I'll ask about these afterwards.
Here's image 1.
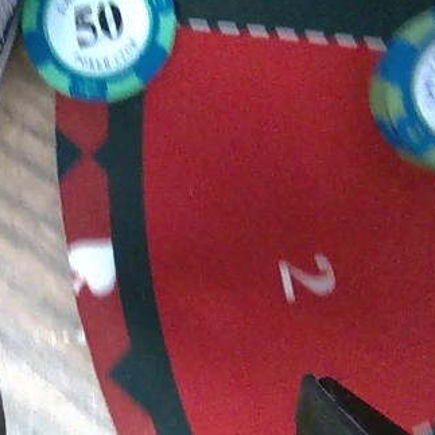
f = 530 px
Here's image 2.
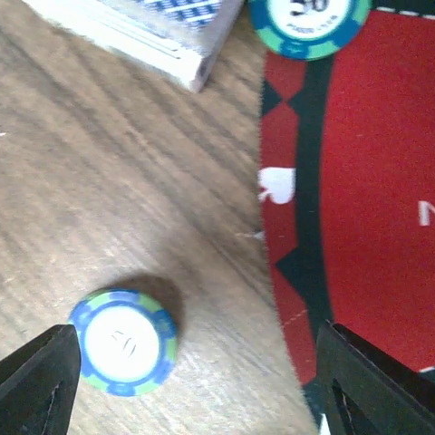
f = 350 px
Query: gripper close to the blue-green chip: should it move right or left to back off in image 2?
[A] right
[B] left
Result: [B] left
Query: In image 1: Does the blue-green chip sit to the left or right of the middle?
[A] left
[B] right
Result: [A] left
